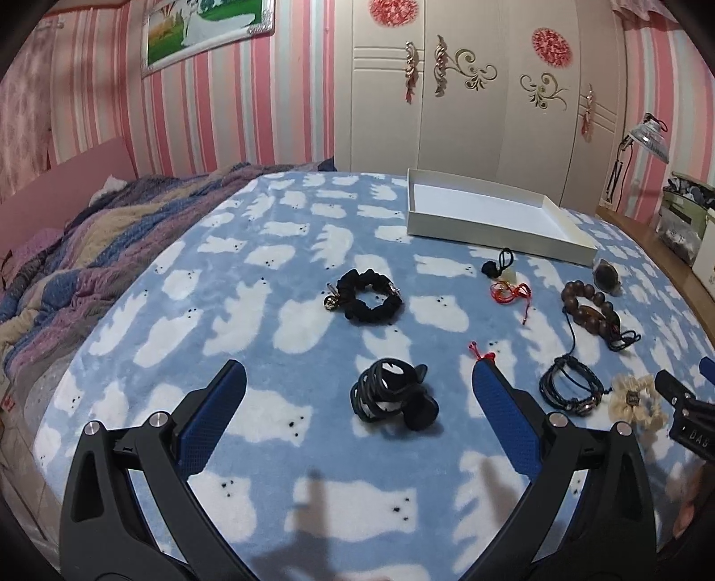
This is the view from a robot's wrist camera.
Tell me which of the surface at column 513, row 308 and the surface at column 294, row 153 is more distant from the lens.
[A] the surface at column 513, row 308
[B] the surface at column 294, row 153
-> [B] the surface at column 294, row 153
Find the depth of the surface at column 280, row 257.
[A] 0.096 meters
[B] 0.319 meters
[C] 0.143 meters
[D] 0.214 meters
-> [B] 0.319 meters
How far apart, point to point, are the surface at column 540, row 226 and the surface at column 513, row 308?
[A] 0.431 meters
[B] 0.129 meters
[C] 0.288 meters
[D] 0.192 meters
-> [C] 0.288 meters
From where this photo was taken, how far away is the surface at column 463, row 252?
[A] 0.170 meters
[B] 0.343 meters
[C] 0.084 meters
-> [B] 0.343 meters
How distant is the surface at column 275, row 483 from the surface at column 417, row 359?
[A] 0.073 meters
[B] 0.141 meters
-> [B] 0.141 meters
